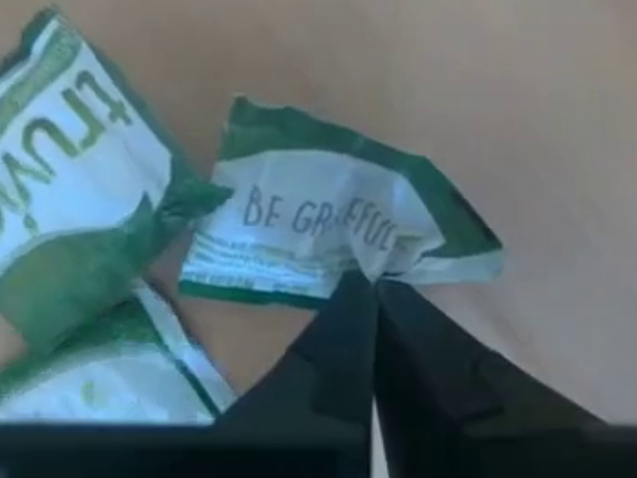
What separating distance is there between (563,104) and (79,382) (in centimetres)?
10.3

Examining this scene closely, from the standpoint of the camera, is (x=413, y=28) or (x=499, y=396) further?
(x=413, y=28)

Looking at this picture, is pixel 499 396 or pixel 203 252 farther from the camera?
pixel 203 252

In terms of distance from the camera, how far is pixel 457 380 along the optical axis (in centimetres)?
6.6

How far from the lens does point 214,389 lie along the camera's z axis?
0.383 feet

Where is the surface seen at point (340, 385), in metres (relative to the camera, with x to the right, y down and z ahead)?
(0.002, 0.016, 0.064)

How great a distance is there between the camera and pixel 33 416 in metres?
0.11

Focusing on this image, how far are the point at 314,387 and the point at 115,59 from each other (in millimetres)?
68

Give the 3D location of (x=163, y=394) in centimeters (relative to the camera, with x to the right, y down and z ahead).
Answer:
(-3.0, 3.0, 11.5)

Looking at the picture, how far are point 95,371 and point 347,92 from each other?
0.229ft

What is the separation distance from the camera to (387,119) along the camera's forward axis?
0.11 meters

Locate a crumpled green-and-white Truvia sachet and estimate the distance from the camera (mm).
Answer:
(333, 225), 107 mm

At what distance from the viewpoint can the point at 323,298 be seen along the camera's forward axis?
0.11 m

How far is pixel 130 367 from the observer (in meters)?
0.11

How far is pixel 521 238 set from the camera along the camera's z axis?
11.5 centimetres

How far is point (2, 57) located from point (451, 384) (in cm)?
8.9

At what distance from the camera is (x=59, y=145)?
3.93 inches
